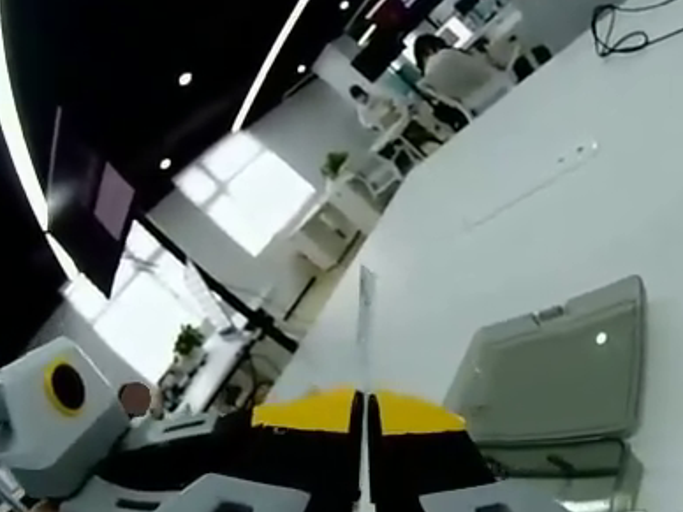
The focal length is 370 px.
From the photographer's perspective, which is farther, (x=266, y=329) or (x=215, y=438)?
(x=266, y=329)

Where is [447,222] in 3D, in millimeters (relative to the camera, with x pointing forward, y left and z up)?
(658, -194, 60)

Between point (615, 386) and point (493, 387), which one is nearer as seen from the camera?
point (615, 386)

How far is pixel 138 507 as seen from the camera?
0.359 ft

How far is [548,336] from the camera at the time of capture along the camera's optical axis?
24.6 centimetres

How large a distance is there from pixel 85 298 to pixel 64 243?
3.883 meters

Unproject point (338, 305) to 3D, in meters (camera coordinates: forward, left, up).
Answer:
(0.865, 0.007, -0.115)

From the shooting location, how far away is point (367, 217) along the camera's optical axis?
3.929 metres

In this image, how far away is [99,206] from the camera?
0.834 metres

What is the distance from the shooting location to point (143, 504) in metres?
0.110

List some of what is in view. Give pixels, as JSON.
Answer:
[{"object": "divider", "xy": [365, 319]}]

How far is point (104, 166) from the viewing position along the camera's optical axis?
737mm

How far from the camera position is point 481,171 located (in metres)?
0.693

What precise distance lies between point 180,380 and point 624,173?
10.220ft

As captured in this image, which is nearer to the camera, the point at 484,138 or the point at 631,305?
the point at 631,305

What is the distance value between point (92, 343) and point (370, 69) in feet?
15.355

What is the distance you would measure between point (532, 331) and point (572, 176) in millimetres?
245

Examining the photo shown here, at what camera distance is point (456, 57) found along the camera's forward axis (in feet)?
5.521
